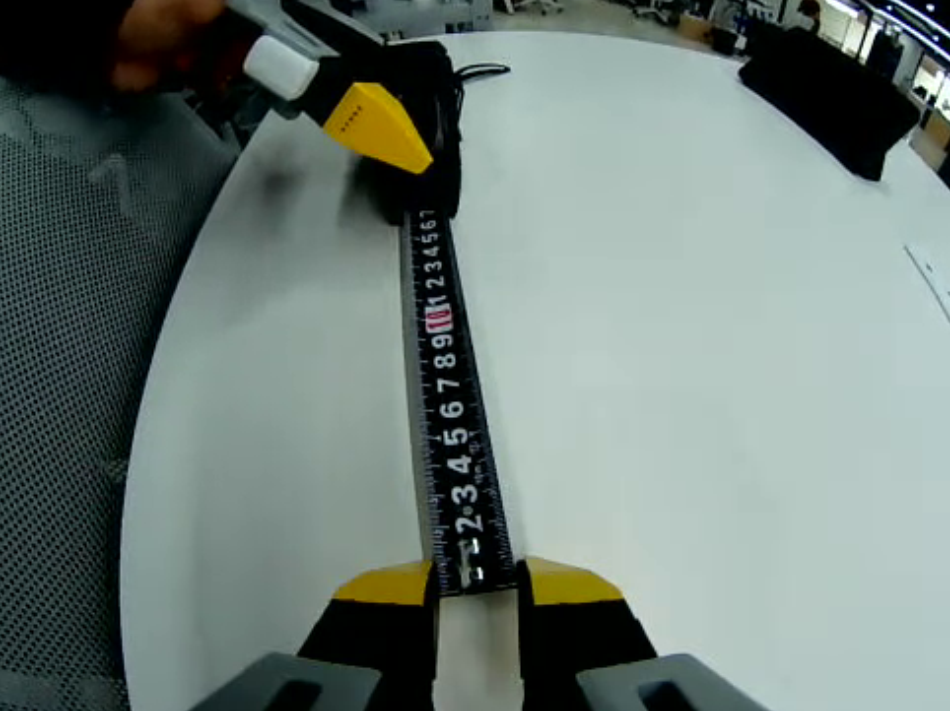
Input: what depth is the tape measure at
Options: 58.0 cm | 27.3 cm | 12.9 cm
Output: 12.9 cm
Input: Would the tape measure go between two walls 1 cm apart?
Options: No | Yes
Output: No
